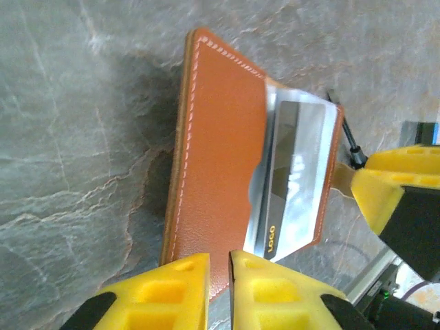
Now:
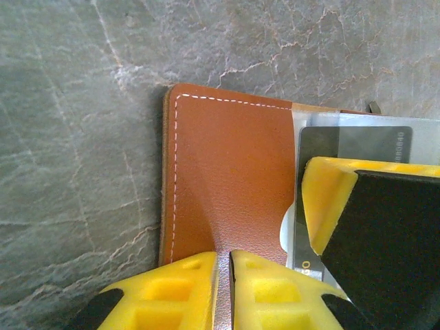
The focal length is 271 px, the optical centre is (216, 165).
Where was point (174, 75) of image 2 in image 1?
[142, 47]
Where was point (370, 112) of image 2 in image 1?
[328, 99]
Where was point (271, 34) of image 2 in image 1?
[232, 19]
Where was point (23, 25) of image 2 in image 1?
out of view
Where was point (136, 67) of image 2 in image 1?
[108, 36]
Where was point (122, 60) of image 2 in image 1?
[96, 29]
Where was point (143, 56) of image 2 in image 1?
[114, 27]
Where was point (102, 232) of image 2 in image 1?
[76, 175]
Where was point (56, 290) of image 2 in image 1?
[35, 219]
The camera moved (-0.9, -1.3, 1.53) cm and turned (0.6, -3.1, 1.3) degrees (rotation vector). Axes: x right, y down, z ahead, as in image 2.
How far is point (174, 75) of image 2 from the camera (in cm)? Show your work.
Match in image 1: (142, 47)
Lens distortion: small
With the camera's turn undone = (142, 47) rotated by (-0.6, 3.1, -1.3) degrees = (155, 53)
Parallax in y = 53 - 75 = -22 px
Pixels from centre = 53 - 165 = -112 px
Depth = (focal length · move down - pixels from centre · move ahead) / parallax = (271 · (-1.3) - (-112) · 1.53) / (-22) = (-352.3 - (-171.36)) / (-22) = -180.94 / (-22) = 8.2 cm
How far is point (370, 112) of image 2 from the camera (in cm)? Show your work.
Match in image 1: (328, 99)
Lens distortion: small
With the camera's turn undone = (328, 99) rotated by (-0.6, 3.1, -1.3) degrees = (344, 98)
Parallax in x = 344 - 370 = -26 px
Pixels from centre = 344 - 216 = 128 px
Depth = (focal length · move right - pixels from centre · move ahead) / parallax = (271 · (-0.9) - 128 · 1.53) / (-26) = (-243.9 - 195.84) / (-26) = -439.74 / (-26) = 16.9 cm
